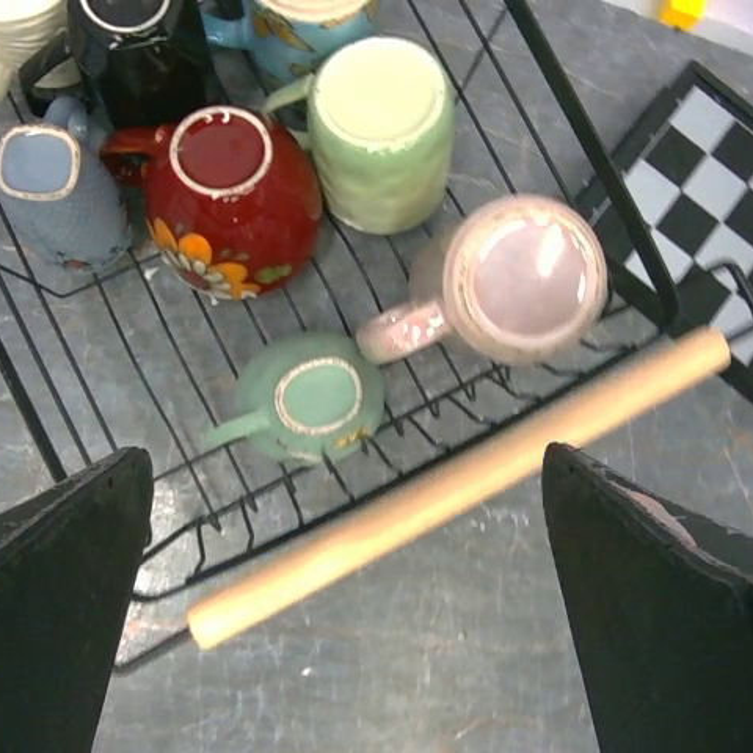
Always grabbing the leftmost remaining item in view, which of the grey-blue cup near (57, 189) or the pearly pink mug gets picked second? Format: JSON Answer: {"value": "the pearly pink mug"}
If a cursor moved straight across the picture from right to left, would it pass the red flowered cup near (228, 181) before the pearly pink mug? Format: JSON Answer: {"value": "no"}
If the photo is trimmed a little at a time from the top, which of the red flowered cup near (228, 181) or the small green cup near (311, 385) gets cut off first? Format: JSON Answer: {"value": "the red flowered cup"}
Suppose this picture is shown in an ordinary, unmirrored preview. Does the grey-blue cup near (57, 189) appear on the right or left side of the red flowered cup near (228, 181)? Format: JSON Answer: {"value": "left"}
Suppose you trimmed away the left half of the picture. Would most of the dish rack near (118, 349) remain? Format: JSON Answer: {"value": "no"}
